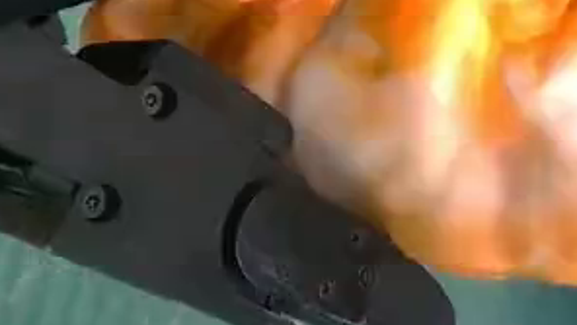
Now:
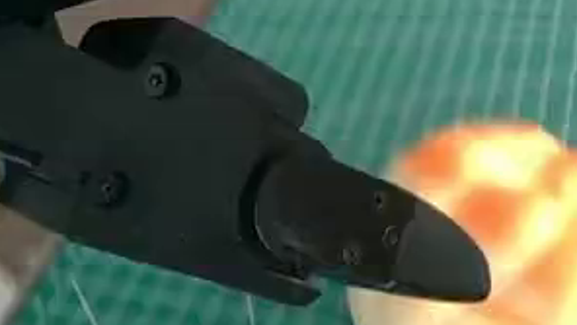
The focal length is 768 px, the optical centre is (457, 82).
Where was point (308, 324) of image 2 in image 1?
hidden
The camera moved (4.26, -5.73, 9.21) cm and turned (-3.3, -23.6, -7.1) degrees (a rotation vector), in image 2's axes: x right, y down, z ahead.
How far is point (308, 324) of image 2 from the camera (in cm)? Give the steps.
Match in image 1: hidden, so can't triangulate
Estimated depth ≈ 20.1 cm
